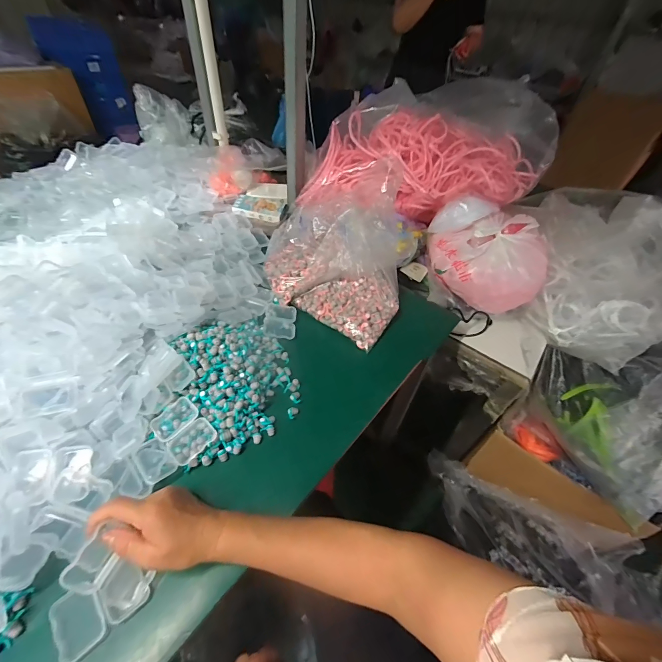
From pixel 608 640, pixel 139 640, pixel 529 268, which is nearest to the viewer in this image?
pixel 608 640

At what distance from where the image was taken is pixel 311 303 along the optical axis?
61.5 centimetres

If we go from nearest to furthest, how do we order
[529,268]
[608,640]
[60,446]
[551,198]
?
[608,640] → [60,446] → [529,268] → [551,198]

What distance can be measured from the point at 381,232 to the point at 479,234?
0.228 meters

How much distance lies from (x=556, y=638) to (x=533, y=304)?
68.5 centimetres

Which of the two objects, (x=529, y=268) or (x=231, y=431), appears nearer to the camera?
(x=231, y=431)

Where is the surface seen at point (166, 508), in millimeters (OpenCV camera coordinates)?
(-164, 177, 318)

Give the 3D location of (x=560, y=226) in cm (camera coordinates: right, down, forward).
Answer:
(48.7, -22.2, 67.8)

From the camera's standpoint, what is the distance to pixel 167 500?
323 millimetres

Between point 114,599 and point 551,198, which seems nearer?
point 114,599

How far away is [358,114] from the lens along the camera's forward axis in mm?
708

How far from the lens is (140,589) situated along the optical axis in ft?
1.040

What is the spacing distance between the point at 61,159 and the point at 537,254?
1.255 meters

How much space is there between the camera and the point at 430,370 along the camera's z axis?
0.843 m

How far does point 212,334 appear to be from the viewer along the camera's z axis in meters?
0.495

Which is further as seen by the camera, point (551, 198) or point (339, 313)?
point (551, 198)

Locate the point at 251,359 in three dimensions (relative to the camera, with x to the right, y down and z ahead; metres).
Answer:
(-0.120, 0.043, 0.483)

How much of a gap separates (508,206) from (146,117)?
103.0 centimetres

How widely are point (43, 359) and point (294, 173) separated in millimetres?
586

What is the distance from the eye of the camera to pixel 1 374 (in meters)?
0.389

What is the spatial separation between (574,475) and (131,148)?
1380 mm

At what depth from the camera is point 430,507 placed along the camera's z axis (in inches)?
43.79

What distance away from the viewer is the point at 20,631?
297 mm
